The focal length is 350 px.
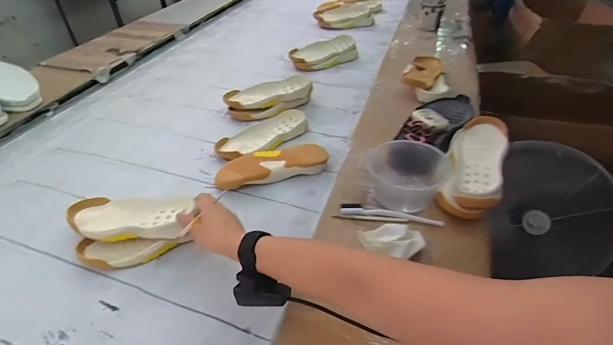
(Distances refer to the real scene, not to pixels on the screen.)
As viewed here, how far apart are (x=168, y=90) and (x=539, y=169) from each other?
1166 millimetres

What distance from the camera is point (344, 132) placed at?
3.050 ft

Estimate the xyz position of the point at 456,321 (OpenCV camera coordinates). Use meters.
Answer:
(0.120, 0.119, 0.276)

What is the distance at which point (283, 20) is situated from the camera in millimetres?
1600

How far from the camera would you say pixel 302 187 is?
0.72 meters

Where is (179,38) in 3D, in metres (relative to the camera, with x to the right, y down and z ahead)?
(-0.511, -0.539, 1.386)

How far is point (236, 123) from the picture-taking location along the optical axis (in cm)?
91.7

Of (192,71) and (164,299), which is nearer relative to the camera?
(164,299)

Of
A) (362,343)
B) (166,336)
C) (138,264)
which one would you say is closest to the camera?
(362,343)

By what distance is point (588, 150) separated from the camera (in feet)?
3.61

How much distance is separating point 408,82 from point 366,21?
2.347 ft

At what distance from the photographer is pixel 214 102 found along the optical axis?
98.7cm

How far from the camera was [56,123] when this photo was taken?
3.002 feet

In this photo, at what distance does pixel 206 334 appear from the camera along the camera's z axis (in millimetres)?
481

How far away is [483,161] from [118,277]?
65.8cm

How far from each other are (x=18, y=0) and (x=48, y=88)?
5.150 feet

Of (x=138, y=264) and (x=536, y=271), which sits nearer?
(x=138, y=264)

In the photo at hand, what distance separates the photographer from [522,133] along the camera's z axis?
1106 mm

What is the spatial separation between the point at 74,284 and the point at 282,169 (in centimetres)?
40.8

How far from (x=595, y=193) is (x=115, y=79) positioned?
1529 millimetres

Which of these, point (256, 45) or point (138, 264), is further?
point (256, 45)

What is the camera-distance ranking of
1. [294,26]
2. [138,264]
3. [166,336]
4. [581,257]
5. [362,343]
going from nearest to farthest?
[362,343], [166,336], [138,264], [581,257], [294,26]

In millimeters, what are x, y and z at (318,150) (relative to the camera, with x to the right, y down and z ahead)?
(26, -49, 756)
